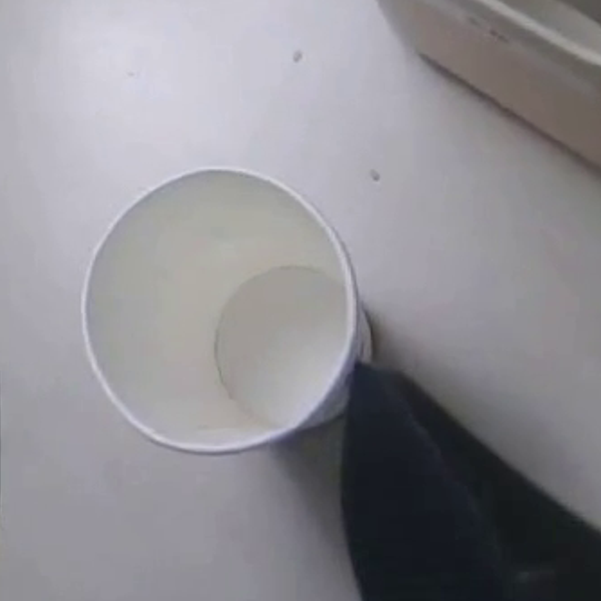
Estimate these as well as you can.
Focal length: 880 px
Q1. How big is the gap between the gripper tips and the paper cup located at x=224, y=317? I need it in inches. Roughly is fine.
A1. 8

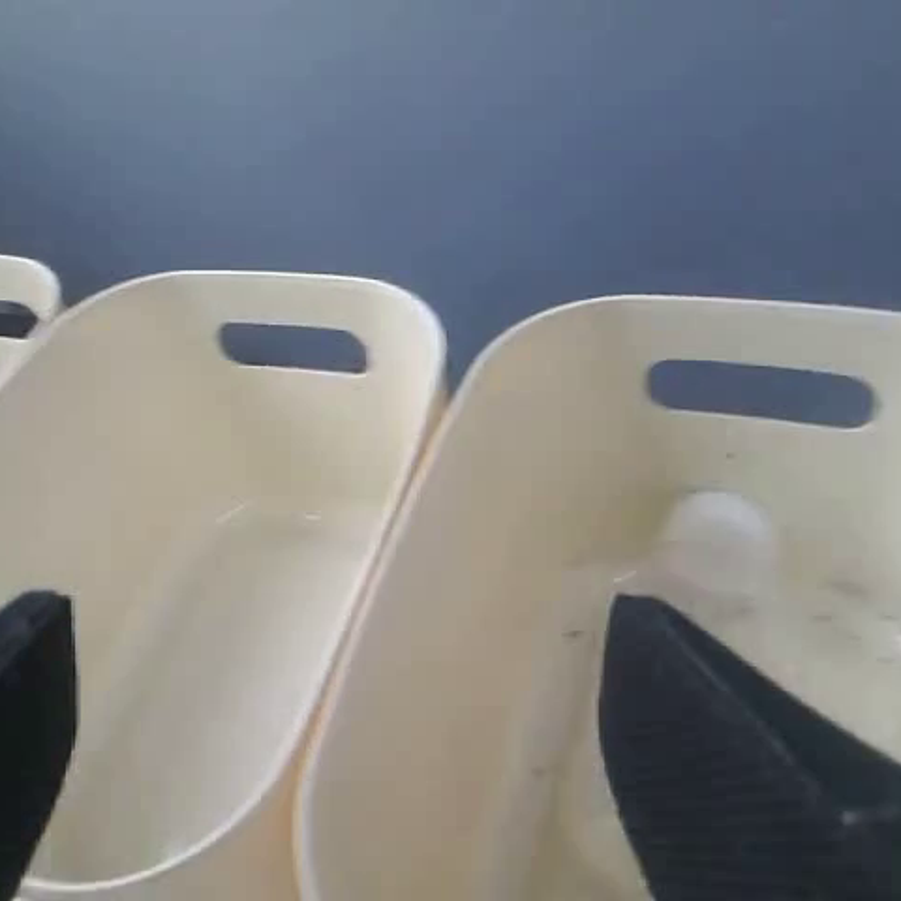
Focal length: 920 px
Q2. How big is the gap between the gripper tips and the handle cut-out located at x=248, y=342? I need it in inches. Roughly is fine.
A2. 13

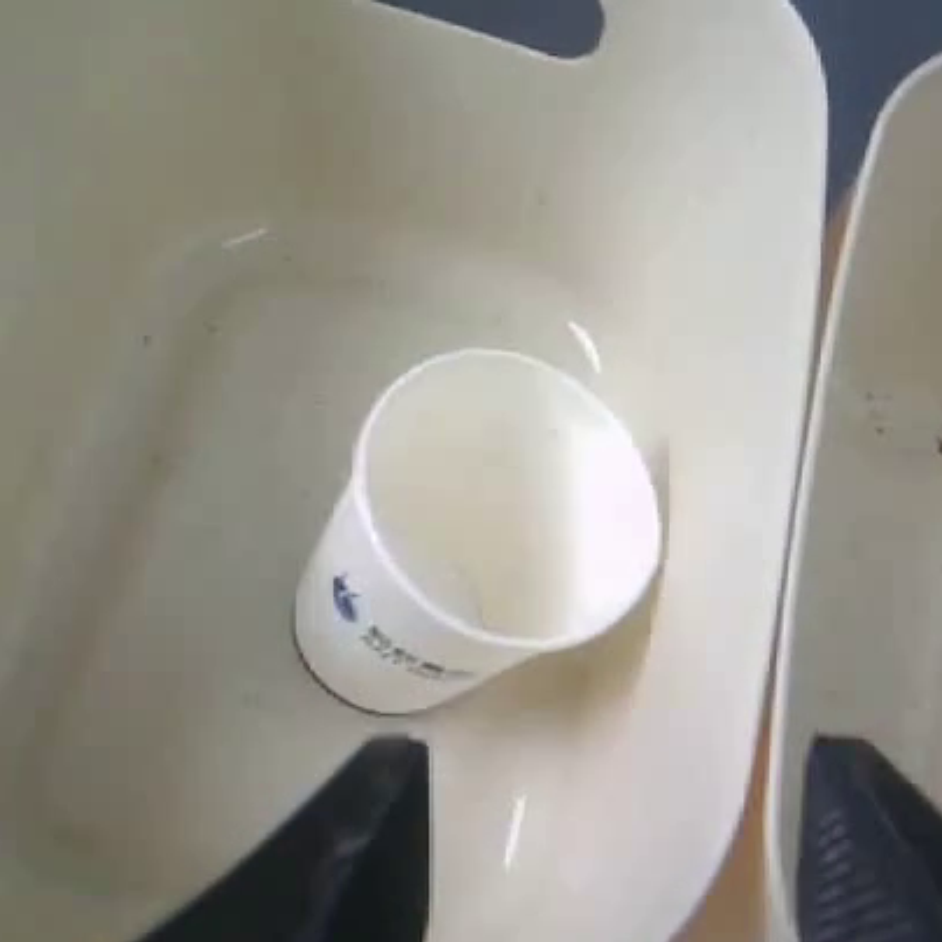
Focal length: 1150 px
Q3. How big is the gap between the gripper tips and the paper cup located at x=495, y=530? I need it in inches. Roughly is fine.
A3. 7

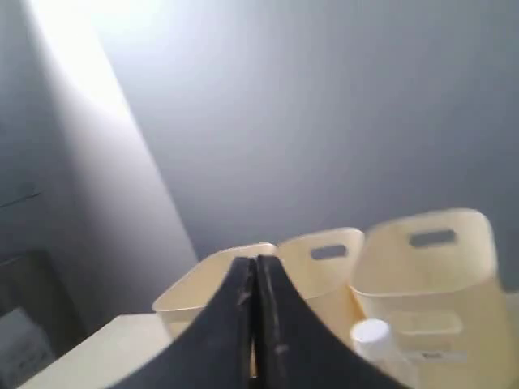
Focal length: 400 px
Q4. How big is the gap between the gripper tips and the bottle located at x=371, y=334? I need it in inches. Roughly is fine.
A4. 13

